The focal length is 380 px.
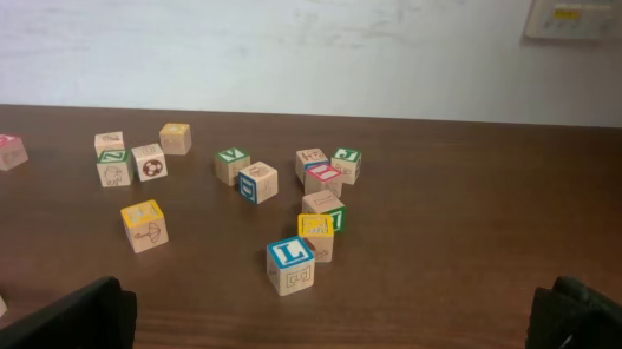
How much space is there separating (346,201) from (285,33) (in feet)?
0.918

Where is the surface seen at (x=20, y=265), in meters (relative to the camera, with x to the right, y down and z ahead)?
(-0.243, 0.077, 0.322)

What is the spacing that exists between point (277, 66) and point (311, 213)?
30.9cm

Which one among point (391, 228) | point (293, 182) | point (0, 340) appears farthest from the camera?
point (293, 182)

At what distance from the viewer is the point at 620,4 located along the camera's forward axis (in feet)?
1.713

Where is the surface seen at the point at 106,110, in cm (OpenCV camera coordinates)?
(-32.4, -10.2, 60.3)

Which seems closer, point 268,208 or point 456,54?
point 268,208

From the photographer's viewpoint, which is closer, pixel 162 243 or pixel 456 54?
pixel 162 243

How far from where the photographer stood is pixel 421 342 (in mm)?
278

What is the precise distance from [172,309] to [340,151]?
24.9 cm

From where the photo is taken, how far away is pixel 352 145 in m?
0.537

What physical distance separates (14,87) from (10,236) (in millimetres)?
364

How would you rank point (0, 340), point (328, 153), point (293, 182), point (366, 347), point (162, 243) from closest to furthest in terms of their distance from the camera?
point (0, 340)
point (366, 347)
point (162, 243)
point (293, 182)
point (328, 153)

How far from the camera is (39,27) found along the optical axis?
547mm

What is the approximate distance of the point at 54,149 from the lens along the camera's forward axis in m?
0.494

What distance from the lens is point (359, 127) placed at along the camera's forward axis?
589 millimetres

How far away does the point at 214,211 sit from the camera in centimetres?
39.8

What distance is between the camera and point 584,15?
0.532 metres

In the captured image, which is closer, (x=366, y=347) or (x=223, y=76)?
(x=366, y=347)

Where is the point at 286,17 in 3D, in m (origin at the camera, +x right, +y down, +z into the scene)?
(-0.035, -0.227, 0.542)

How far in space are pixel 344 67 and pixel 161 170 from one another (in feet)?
1.009

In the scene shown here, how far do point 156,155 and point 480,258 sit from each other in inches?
13.96

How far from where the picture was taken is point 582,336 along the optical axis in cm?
8.1
